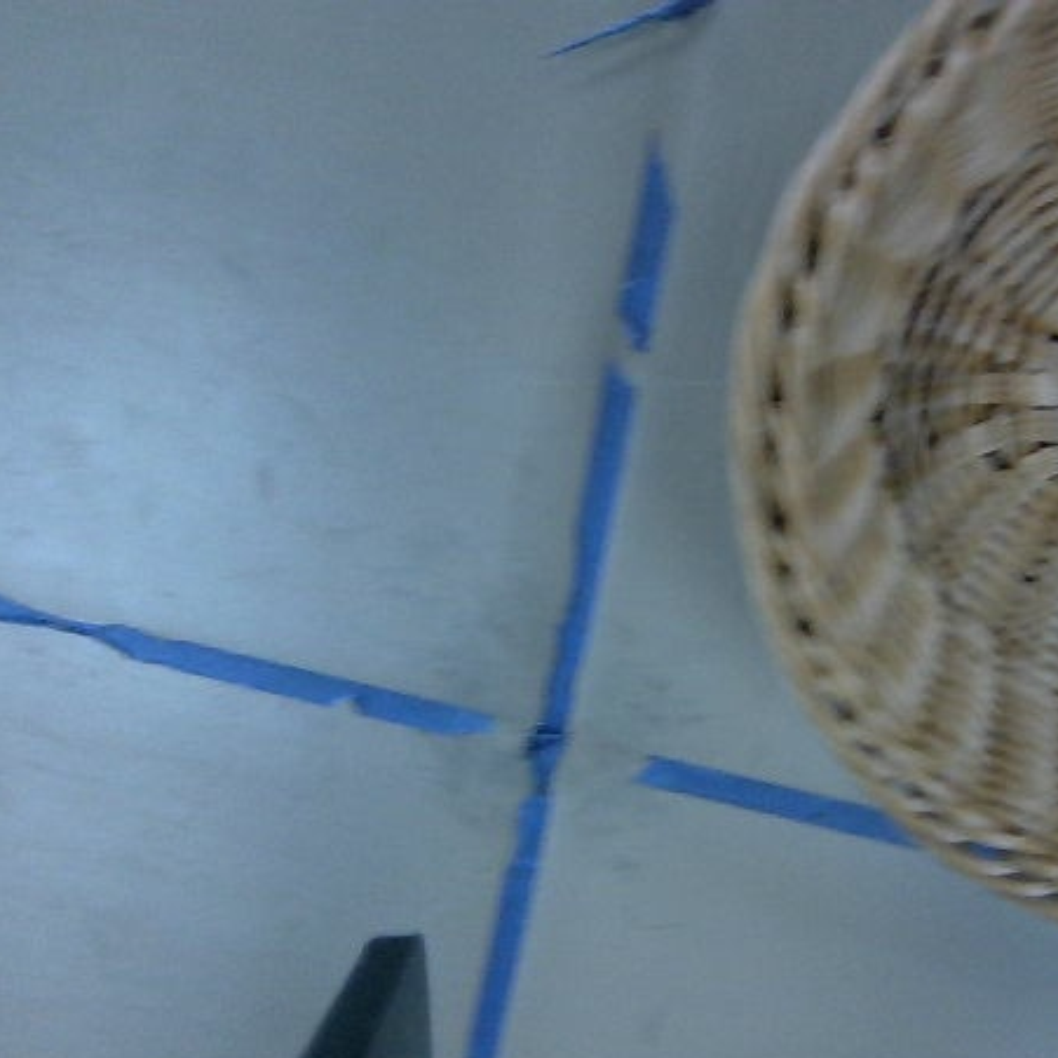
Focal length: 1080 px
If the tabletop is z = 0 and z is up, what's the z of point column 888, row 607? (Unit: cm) 2.2
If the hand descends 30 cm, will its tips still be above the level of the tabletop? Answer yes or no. no
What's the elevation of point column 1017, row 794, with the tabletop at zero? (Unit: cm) 4.3
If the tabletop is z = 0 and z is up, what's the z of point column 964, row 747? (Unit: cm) 4.0
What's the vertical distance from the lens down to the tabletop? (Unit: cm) 29.5
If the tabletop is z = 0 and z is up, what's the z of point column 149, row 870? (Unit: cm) 0.0
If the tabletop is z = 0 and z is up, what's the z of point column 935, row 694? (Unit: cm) 3.2
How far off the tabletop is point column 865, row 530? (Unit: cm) 1.6
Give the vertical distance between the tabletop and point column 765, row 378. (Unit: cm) 6.0
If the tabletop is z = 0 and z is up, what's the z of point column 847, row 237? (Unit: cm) 6.1
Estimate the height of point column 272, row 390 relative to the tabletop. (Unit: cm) 0.0
